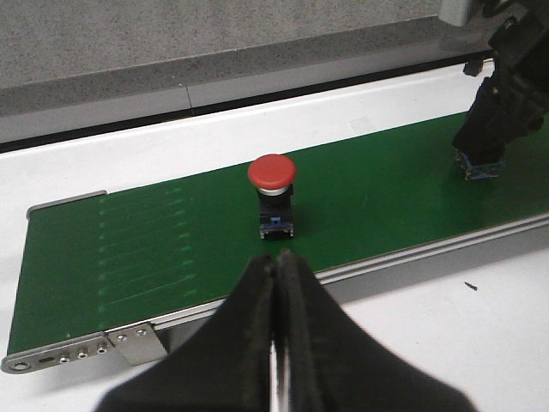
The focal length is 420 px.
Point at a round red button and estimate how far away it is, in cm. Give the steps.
Location: (271, 172)
Endpoints: (248, 171), (295, 171)
Apparent size = 295 - 248 = 47 px
Physical size ≈ 3.7 cm
Depth = focal length × physical size / apparent size = 420 × 3.7 / 47 = 33.1 cm
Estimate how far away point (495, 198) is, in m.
0.39
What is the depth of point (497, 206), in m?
0.39
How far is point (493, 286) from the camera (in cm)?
41.1
